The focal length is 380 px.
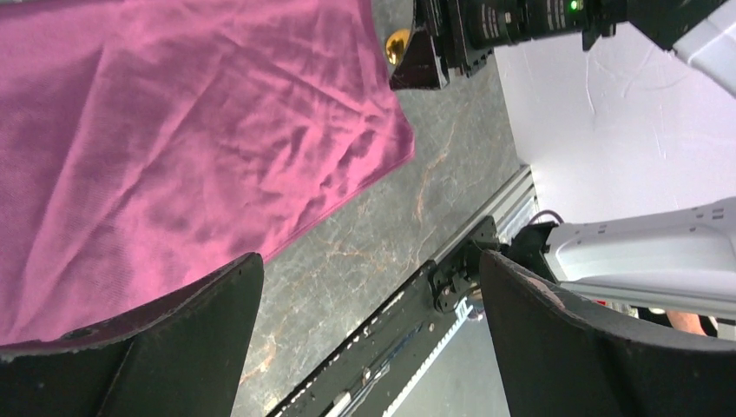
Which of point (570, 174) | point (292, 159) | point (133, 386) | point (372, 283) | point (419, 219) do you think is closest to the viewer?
point (133, 386)

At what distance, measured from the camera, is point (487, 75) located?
67.1 cm

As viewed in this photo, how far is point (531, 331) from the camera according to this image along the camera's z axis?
0.10m

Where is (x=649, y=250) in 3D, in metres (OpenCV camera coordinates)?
(0.296, 0.044, 0.398)

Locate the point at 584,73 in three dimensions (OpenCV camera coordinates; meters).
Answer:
(0.364, -0.235, 0.643)

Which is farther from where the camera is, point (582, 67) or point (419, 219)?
point (582, 67)

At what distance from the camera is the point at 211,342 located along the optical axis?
3.91 inches

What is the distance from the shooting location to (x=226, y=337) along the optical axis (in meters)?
0.11

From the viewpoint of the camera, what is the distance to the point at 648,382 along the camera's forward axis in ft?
0.18

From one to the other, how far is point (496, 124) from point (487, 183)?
0.12 m

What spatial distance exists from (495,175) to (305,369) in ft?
1.57

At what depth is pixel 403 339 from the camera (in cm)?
49.5

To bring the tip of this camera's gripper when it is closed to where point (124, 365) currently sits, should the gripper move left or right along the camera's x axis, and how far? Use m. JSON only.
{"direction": "left", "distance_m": 0.042}

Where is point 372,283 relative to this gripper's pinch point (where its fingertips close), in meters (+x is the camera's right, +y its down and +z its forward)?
(0.001, 0.072, 0.310)

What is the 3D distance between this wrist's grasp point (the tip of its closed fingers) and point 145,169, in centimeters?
22.5

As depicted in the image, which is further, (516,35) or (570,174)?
(570,174)

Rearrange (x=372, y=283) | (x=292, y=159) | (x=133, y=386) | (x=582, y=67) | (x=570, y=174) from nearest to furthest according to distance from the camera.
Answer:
(x=133, y=386) < (x=292, y=159) < (x=372, y=283) < (x=582, y=67) < (x=570, y=174)

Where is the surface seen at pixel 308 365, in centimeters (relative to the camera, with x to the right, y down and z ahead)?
(-6.8, 16.2, 39.0)

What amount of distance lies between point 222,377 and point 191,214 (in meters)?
0.23

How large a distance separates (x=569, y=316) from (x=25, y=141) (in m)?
0.31

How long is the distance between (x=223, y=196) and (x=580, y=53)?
0.63 metres

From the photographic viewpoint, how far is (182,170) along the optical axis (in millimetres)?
304

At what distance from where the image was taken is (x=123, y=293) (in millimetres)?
274

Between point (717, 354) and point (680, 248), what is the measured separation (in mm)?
428

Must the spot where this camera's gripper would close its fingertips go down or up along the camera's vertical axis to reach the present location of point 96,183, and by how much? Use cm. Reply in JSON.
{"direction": "up", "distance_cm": 3.7}

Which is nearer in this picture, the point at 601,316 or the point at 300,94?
the point at 601,316

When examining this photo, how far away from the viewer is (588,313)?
8.2 cm
